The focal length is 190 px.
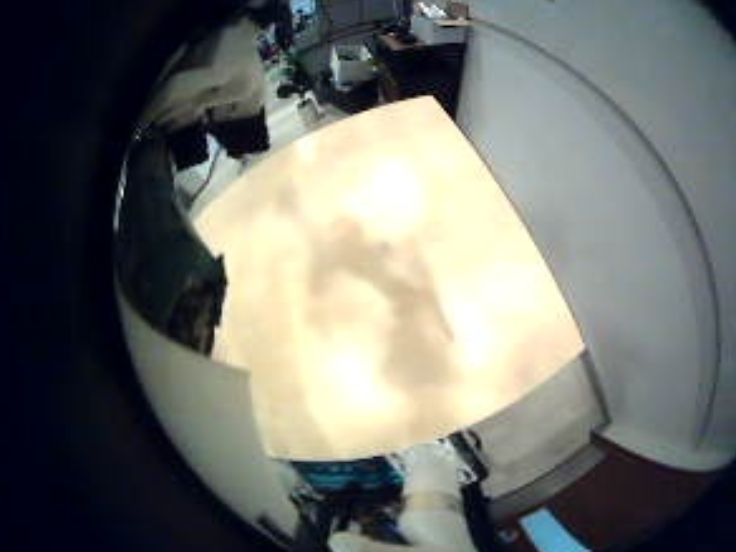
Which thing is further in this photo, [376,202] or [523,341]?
[376,202]

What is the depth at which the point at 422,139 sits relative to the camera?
0.363 m

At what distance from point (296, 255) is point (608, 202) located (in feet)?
2.967

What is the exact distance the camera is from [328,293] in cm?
36.4

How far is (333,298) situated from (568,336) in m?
0.436

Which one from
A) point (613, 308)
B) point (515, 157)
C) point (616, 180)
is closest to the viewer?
point (616, 180)

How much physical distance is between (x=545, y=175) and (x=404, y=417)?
94.8 cm

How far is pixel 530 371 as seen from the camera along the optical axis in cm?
22.5

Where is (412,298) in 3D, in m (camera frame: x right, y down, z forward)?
(0.071, 0.039, 0.313)

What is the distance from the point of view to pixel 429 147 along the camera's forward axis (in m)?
0.352

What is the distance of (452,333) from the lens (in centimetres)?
28.2

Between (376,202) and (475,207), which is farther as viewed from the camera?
(376,202)

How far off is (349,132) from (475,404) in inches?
25.99

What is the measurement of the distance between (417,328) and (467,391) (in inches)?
5.39

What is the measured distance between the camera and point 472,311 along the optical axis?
0.276 m

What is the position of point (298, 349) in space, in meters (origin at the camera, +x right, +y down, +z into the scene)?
(-0.139, 0.137, 0.370)

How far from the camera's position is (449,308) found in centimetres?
28.9

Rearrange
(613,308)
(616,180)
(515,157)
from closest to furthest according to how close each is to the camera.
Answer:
(616,180) → (613,308) → (515,157)

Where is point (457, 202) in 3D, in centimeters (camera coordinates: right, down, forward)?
(16.1, -13.9, 31.1)

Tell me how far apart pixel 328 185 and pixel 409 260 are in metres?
0.253

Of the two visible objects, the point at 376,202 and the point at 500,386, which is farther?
the point at 376,202

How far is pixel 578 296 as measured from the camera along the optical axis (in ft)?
1.652

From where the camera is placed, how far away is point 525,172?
1.896ft
